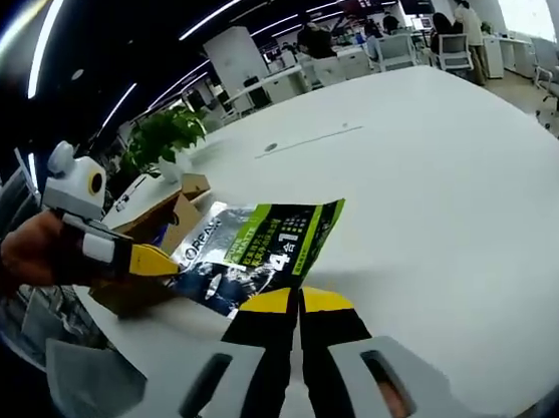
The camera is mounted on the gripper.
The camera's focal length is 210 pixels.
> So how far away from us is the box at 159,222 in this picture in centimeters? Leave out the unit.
39.3
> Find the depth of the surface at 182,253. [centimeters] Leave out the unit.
19.9
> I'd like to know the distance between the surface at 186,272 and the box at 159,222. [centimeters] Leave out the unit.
27.1
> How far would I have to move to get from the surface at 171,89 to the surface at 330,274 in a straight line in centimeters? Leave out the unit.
681.1
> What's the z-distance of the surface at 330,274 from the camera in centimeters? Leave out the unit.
22.6
